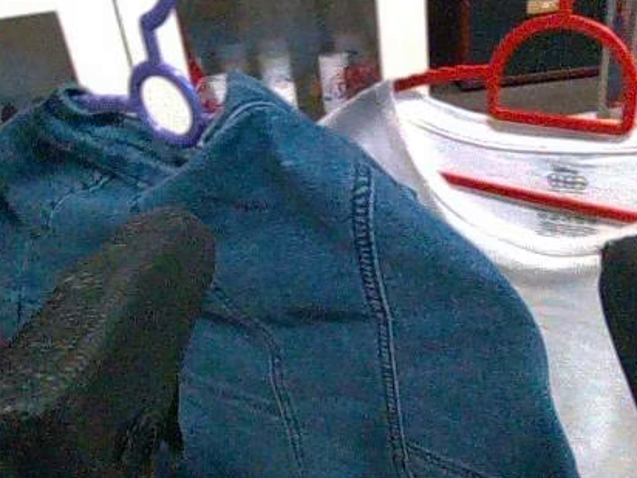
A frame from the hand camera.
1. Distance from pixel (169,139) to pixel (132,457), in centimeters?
23
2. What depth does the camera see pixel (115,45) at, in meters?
0.73
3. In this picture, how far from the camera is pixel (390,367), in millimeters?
265
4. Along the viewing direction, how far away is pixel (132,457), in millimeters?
74
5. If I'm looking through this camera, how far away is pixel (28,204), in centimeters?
33
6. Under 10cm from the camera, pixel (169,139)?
no
